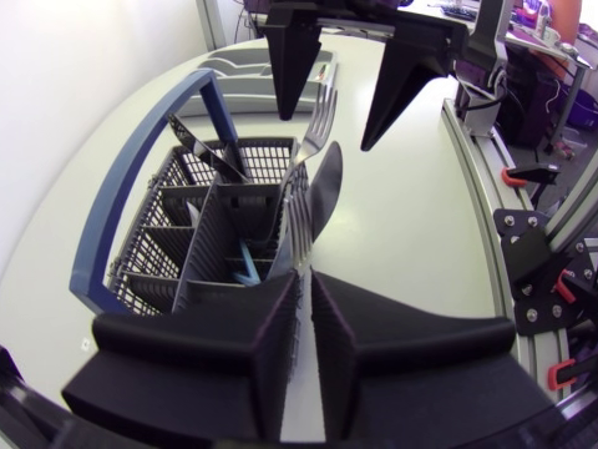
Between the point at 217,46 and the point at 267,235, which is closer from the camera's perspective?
the point at 267,235

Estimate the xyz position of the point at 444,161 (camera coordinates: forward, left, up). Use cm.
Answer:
(40.2, -23.3, 9.8)

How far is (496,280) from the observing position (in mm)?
266

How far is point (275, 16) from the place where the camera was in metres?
0.179

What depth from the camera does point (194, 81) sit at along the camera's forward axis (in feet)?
0.622

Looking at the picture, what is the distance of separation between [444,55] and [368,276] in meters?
0.241

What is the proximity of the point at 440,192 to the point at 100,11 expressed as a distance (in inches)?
39.45

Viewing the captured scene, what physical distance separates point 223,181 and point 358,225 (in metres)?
0.175

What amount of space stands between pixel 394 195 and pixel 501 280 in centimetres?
18.6

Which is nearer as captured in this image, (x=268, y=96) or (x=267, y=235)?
(x=267, y=235)

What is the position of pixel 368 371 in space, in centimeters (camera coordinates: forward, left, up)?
(4.1, -1.1, -2.4)

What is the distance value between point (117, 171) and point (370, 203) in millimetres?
310

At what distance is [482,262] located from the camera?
0.975 ft

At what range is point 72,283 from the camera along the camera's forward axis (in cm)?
9.9

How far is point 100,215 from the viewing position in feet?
0.371

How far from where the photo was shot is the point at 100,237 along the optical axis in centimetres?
10.8

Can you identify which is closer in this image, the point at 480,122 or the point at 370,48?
the point at 480,122

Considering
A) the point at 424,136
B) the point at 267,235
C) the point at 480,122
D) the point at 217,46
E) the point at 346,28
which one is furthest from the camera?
the point at 217,46

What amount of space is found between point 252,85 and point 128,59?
0.557 meters

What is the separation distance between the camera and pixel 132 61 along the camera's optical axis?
0.719 metres

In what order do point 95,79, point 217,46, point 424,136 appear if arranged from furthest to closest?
point 217,46, point 95,79, point 424,136

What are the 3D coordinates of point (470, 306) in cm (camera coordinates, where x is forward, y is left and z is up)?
(27.0, -19.3, -9.7)

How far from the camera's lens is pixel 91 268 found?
4.03 inches
